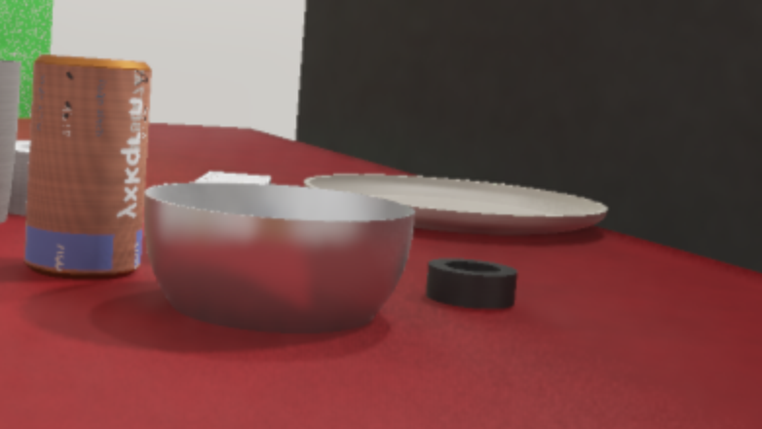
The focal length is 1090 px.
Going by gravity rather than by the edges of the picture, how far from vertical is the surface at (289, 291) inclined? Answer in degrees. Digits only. 19
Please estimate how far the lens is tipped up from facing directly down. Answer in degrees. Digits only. 83
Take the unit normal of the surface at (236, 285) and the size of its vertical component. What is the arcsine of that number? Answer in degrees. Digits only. 18
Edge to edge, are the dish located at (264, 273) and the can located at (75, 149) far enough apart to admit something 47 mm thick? nope
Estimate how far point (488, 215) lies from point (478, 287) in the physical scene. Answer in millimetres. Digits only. 256
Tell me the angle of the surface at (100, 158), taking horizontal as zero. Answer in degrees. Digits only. 90
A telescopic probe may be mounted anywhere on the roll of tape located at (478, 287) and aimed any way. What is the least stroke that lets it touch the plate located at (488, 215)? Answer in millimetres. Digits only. 202
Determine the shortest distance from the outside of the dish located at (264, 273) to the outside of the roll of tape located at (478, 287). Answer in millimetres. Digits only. 37
